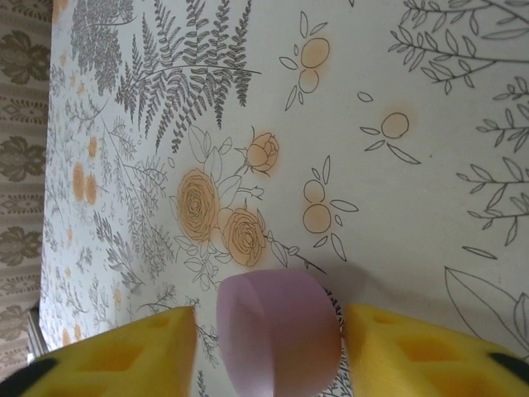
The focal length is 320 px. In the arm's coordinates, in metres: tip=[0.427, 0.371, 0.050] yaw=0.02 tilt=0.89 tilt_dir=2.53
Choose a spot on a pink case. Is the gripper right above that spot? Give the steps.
Pink case: pixel (279, 341)
Going straight down, the gripper lands at: (285, 315)
Error right in the image: about -0.001 m
Error up in the image: about -0.007 m
Image right, in the arm's axes = (cos(yaw), sin(yaw)) = (cos(0.02), sin(0.02)) = (1.000, 0.020)
Image up, in the arm's axes = (-sin(yaw), cos(yaw)) = (-0.020, 1.000)
Move = error right * image right + error up * image up = -0.001 * (1.000, 0.020) + (-0.007) * (-0.020, 1.000) = (-0.001, -0.007) m
Goal = tip + move = (0.427, 0.371) + (-0.001, -0.007) = (0.426, 0.364) m
Length of the move = sqrt((-0.001)^2 + (-0.007)^2) = 0.007 m
Lined up (within 0.02 m)? 0.007 < 0.02, so yes
